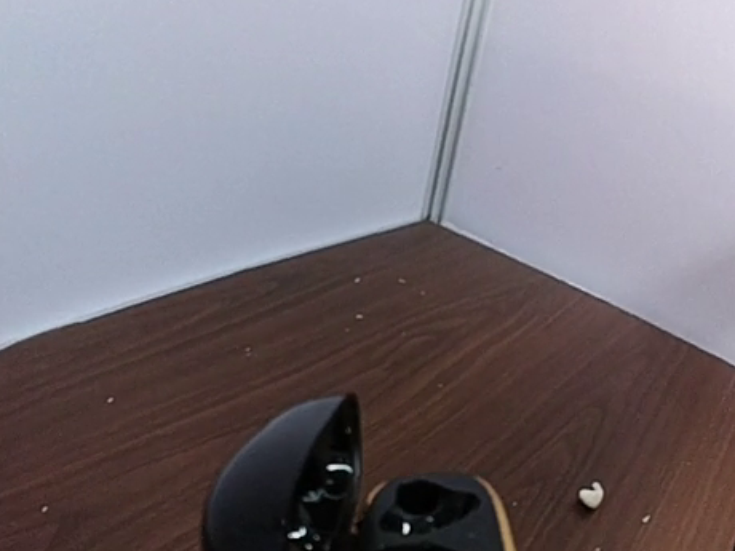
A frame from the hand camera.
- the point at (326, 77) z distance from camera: 669 mm
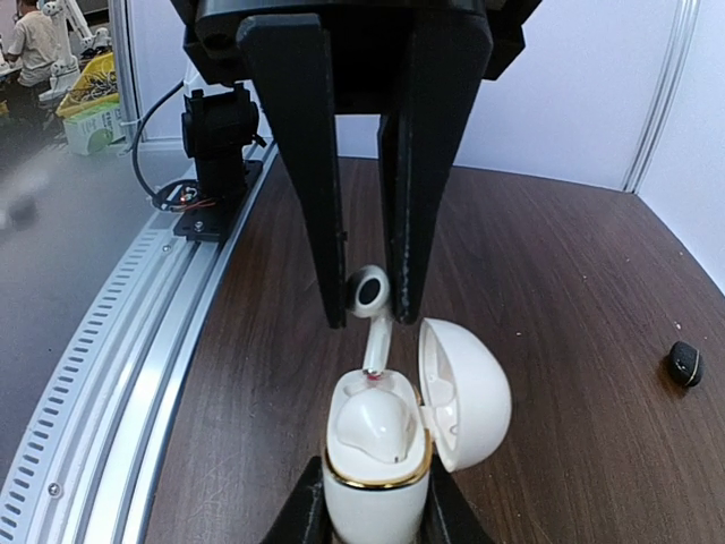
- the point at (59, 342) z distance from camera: 272 mm
